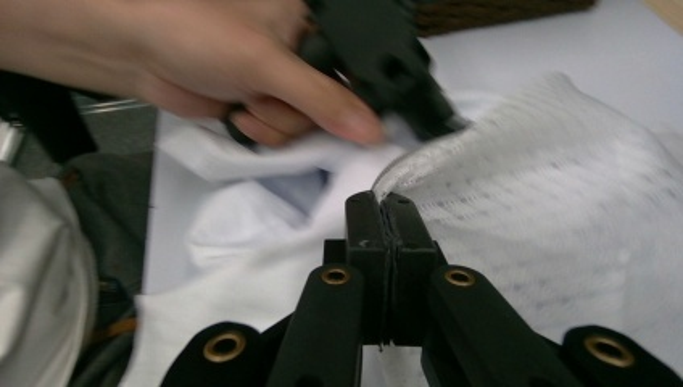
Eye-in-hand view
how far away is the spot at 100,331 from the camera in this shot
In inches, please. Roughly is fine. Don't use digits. Twelve inches.
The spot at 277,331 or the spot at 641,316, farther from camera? The spot at 641,316.
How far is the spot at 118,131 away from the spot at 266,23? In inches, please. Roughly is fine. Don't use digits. Forty-eight inches.
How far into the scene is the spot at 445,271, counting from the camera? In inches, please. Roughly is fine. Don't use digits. Three inches.
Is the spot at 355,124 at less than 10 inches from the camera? Yes.
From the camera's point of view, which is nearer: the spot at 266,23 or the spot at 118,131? The spot at 266,23.
